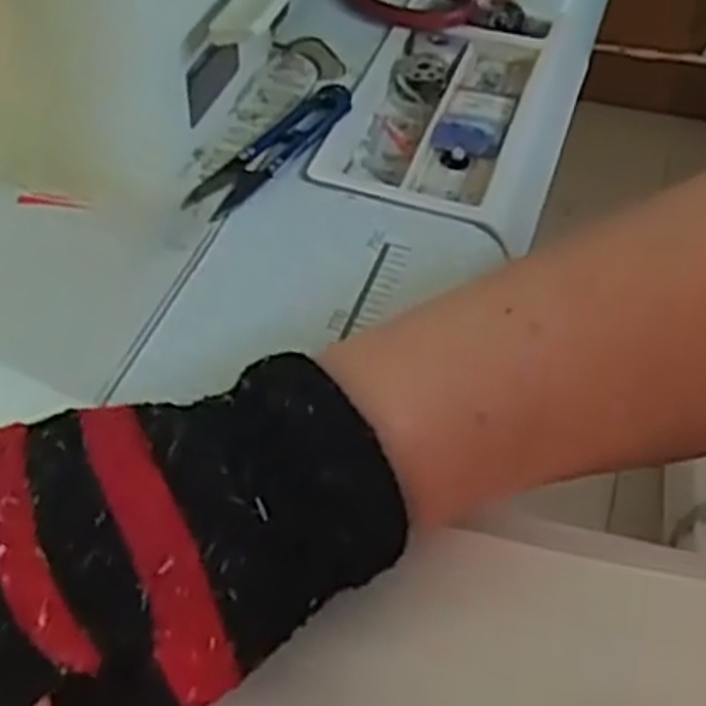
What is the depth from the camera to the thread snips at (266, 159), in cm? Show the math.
Edges: (185, 207), (339, 83)
True span parallel to the image plane ≈ 9.1 cm
Span in pixels = sqrt((339 - 185)^2 + (207 - 83)^2) = 198 px
Focal length ≈ 1050 px
Depth = focal length * true span / span in pixels = 1050 * 9.1 / 198 = 48.3 cm
